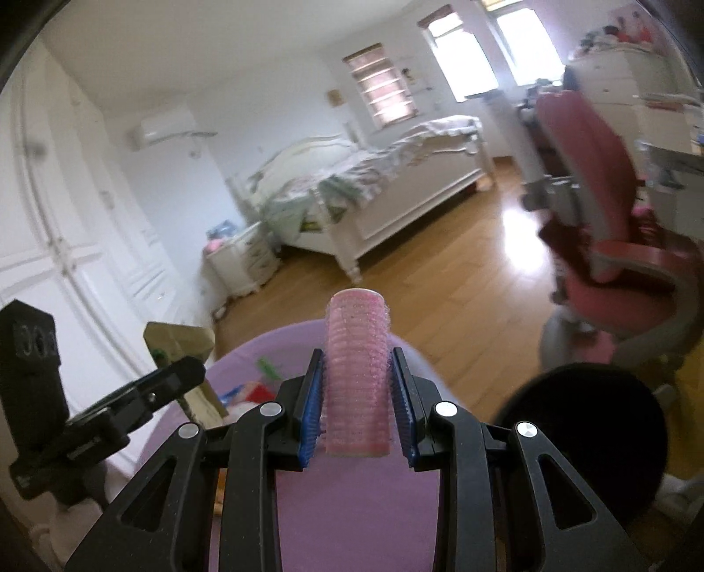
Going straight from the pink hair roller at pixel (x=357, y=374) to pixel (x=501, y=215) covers 6.8 ft.
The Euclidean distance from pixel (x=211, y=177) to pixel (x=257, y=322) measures 6.9 ft.
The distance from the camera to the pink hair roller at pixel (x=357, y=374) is 0.4 ft.
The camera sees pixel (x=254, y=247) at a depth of 9.1 ft.
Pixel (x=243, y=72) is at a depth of 8.7 ft.
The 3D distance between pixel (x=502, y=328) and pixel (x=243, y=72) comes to 13.9 ft.
